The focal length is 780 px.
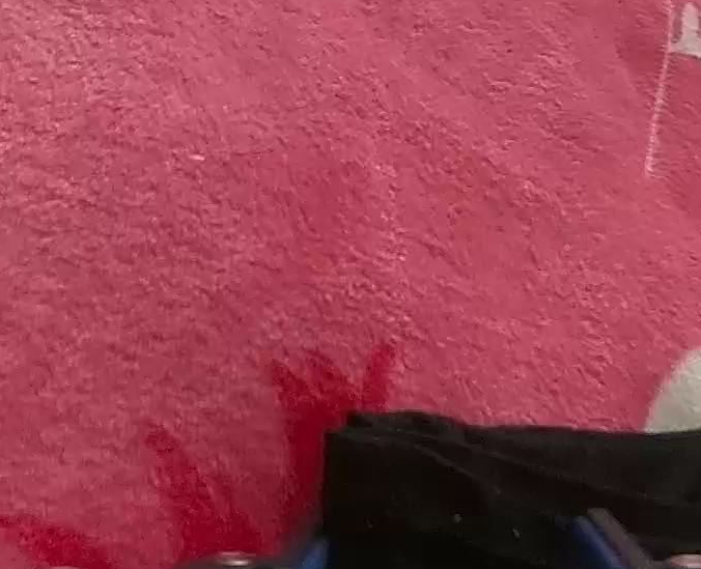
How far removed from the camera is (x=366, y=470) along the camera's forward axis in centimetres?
15.7

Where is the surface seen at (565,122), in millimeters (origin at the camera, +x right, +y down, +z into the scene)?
(71, -55, 250)

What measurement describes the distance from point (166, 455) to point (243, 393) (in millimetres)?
22

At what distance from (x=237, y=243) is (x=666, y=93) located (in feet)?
0.652

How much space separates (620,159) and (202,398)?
0.172 metres

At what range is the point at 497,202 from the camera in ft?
0.728

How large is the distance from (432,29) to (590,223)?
0.262 ft

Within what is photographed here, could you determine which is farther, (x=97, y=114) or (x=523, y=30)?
(x=523, y=30)

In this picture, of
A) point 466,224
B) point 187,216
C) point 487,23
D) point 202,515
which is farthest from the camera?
point 487,23

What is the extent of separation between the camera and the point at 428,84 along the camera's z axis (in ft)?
0.748

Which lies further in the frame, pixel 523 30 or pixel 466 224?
pixel 523 30

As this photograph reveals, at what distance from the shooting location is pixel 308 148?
0.651ft

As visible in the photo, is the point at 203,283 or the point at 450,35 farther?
the point at 450,35

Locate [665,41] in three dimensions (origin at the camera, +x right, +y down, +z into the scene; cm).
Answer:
(13.1, -10.7, 30.4)

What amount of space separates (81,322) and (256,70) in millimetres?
84

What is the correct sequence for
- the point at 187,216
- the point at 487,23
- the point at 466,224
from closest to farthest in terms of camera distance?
1. the point at 187,216
2. the point at 466,224
3. the point at 487,23

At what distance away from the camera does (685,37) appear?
31.4cm

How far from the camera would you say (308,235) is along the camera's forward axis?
0.188 metres

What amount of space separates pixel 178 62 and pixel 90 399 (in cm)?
8.9

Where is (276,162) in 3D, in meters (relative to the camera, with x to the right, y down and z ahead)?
(-0.019, -0.030, 0.192)

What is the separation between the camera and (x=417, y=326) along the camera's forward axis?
0.193m

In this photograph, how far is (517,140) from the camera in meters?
0.236

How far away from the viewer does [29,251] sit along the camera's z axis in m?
0.155
